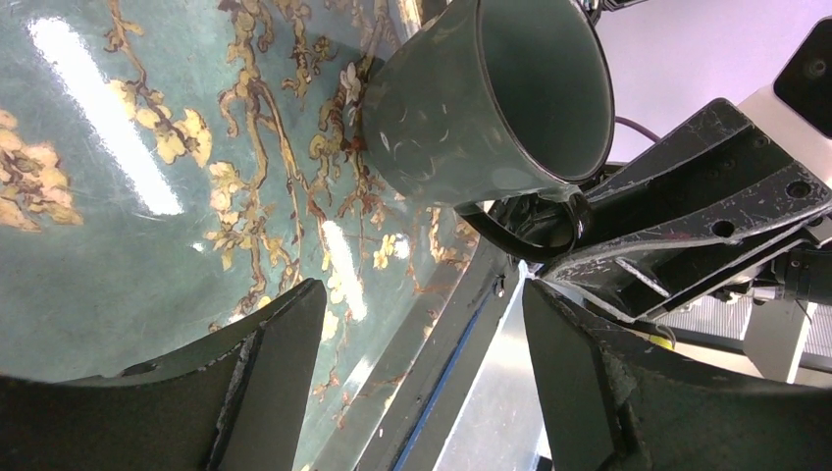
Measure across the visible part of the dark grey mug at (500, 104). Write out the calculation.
True size: about 9.9 cm
Endpoints: (399, 49), (604, 161)
Size in the image = sqrt((604 - 399)^2 + (161 - 49)^2) = 234 px
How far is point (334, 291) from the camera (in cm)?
21.2
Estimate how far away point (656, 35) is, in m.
0.606
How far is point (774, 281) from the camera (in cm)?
25.4
